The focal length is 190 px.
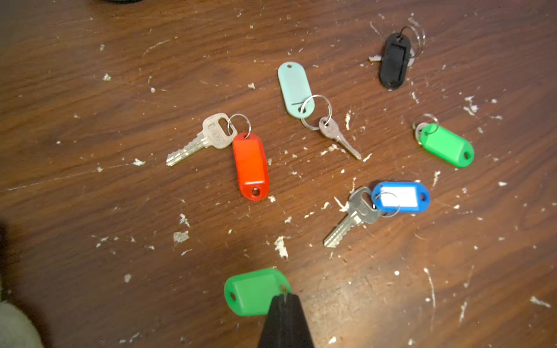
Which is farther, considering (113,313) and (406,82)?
(406,82)

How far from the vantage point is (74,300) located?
118 mm

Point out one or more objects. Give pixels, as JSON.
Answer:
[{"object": "green tag", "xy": [254, 292]}]

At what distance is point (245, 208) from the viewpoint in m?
0.139

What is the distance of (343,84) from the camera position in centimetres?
16.6

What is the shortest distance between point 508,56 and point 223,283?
332mm

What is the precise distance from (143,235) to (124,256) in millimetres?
16

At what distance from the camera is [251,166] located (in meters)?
0.136

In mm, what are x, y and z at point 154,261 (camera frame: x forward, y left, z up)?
(127, 81, -45)

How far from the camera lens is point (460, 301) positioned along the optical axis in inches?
5.84

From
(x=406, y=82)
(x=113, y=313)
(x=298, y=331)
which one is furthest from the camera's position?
(x=406, y=82)

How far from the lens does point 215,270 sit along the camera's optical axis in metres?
0.130

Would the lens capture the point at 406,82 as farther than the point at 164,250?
Yes

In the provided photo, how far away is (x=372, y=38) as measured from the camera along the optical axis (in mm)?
179

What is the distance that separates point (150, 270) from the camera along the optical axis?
126 millimetres

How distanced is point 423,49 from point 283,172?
0.586 ft

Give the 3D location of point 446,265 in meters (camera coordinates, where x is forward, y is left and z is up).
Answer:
(0.152, -0.131, -0.056)

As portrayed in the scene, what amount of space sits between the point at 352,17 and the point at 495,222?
0.684ft
